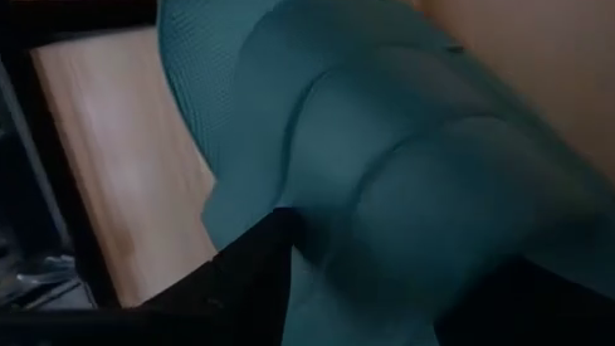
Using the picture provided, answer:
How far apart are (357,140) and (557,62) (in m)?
0.06

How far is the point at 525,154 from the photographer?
80 millimetres

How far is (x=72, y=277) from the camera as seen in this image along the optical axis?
0.34m

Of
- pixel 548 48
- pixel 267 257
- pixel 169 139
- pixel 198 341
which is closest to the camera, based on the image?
pixel 198 341

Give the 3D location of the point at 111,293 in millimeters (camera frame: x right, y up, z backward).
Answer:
(-167, -103, -352)

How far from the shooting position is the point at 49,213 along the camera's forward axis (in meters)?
0.33

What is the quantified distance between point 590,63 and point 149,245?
274mm

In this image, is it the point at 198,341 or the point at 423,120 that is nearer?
the point at 198,341

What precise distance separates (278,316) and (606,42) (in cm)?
9.8

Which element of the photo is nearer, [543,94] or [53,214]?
[543,94]

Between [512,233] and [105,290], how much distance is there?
0.36 m

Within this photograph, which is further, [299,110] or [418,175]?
[299,110]

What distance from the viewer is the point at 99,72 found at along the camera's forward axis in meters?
0.24

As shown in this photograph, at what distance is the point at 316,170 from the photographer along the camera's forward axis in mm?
95

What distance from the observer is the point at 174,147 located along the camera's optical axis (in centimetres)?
22.3

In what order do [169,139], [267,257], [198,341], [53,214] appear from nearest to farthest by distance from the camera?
[198,341]
[267,257]
[169,139]
[53,214]

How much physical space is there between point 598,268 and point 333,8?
86 mm

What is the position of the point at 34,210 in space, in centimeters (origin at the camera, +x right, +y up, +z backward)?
(-21.6, -3.0, -32.5)

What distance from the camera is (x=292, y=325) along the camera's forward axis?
0.11m

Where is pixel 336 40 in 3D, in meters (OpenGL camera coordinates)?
(0.007, 0.033, -0.101)

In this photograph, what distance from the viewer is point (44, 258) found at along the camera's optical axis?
340 millimetres

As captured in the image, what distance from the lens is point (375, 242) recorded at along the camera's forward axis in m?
0.09

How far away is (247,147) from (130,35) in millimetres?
130
